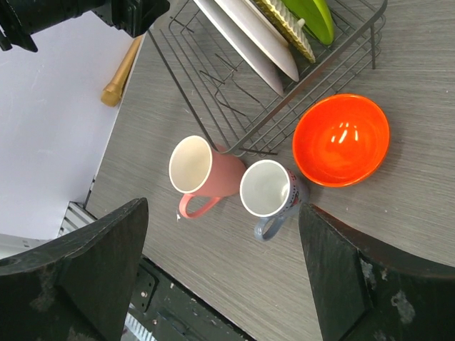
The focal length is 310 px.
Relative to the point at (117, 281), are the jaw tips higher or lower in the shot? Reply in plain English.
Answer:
In the shot, the jaw tips appear higher than the point at (117, 281).
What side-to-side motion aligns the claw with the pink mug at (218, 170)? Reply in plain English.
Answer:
With respect to the gripper tips, the lateral displacement of the pink mug at (218, 170) is 10 mm to the left.
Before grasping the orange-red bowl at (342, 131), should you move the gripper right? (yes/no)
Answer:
Yes.
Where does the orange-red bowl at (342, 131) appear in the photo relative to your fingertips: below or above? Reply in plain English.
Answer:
In the photo, the orange-red bowl at (342, 131) is above the fingertips.
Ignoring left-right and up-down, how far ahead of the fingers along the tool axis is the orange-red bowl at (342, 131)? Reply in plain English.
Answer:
Depth-wise, along the approach, the orange-red bowl at (342, 131) lies in front of the fingers by 201 mm.
